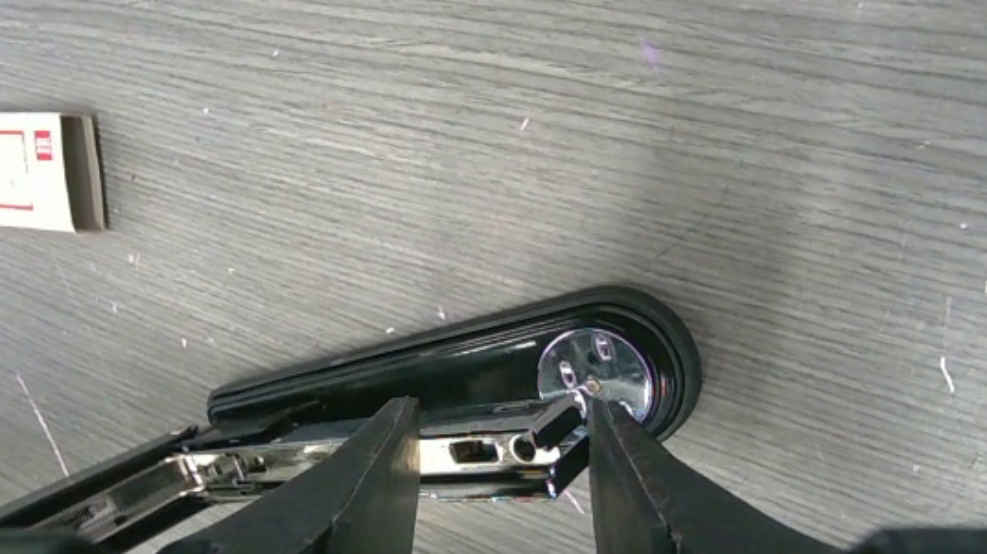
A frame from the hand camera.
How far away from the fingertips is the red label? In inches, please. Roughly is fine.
8 inches from the fingertips.
